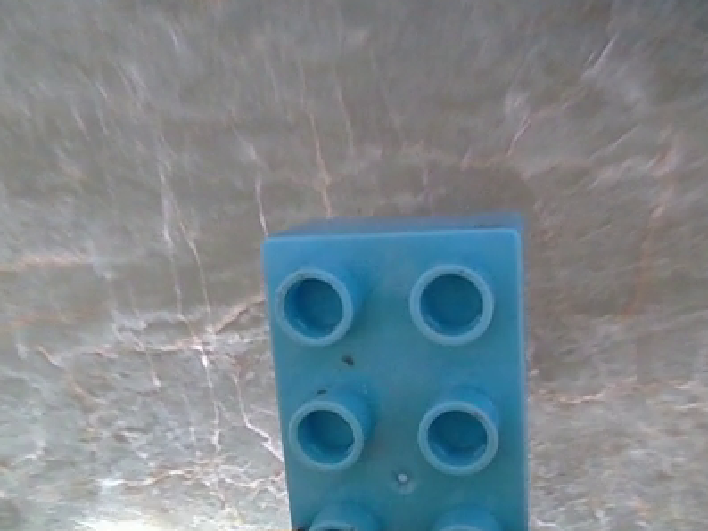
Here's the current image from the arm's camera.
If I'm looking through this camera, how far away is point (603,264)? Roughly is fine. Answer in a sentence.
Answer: That's 15cm.
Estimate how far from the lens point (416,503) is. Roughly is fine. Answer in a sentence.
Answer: It's roughly 9cm from the lens.
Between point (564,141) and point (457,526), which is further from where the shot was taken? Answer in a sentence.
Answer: Point (564,141) is more distant.
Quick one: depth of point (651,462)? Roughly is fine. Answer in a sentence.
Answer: I'd say 15cm.
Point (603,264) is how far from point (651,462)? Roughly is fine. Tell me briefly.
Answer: Roughly 5cm in a straight line.
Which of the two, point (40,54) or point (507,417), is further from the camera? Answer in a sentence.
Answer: That would be point (40,54).
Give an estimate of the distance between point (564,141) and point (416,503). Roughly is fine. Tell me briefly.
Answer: ~9cm
